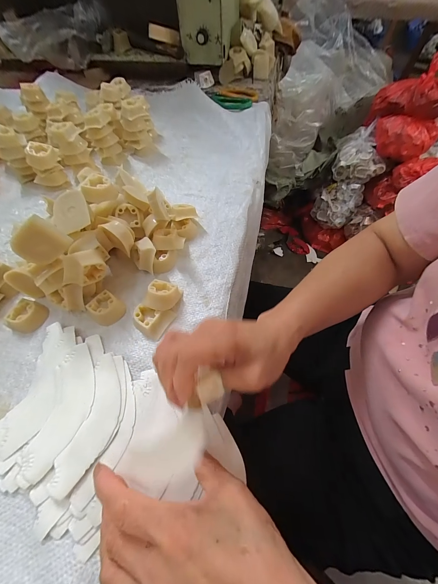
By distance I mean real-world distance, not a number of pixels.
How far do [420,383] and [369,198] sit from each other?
47.99 inches

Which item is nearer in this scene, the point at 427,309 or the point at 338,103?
the point at 427,309

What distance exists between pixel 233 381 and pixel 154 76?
0.851 metres

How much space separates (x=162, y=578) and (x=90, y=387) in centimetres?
16.0

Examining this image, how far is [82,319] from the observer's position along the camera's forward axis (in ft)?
0.981

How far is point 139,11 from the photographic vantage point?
561 mm

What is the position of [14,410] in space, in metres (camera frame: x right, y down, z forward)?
(-0.202, 0.116, 0.244)

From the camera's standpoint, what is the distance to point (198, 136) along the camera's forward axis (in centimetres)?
50.8

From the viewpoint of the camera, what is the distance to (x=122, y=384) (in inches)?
9.89

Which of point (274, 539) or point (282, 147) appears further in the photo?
point (282, 147)

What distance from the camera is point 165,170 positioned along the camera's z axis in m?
0.454

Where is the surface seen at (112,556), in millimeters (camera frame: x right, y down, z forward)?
(-67, 168, 157)

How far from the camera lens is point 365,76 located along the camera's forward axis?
44.81 inches

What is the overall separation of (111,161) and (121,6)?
0.440 metres

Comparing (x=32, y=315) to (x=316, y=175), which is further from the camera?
(x=316, y=175)

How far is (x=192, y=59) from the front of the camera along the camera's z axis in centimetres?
61.0

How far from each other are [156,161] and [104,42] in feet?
1.479

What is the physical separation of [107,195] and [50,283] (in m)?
0.125

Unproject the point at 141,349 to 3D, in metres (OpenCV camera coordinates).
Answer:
(-0.086, 0.064, 0.275)

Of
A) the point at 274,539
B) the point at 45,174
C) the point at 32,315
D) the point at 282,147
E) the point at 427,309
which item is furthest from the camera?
the point at 282,147

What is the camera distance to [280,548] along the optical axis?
0.152 meters

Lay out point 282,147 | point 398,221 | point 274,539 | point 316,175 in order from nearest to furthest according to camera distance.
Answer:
point 274,539
point 398,221
point 282,147
point 316,175

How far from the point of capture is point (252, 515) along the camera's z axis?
0.162m
